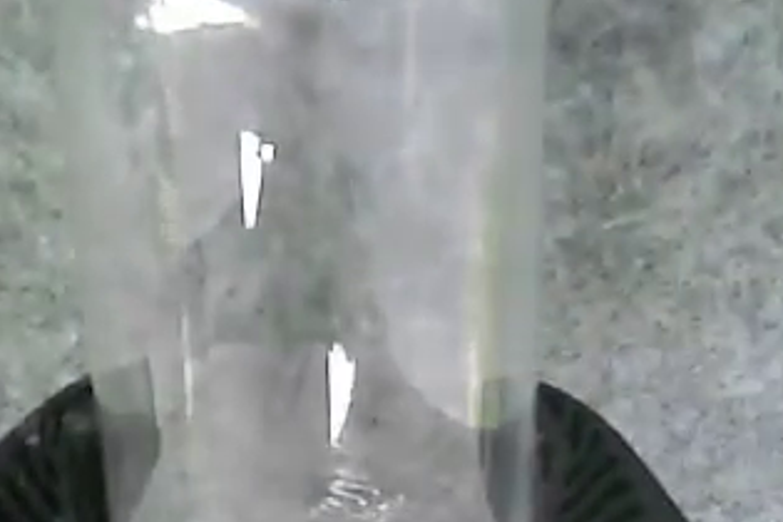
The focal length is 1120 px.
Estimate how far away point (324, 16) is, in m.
0.120
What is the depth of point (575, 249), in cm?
13.7
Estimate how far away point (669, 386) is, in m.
0.144
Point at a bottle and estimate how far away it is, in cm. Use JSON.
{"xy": [302, 16], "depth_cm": 12.0}
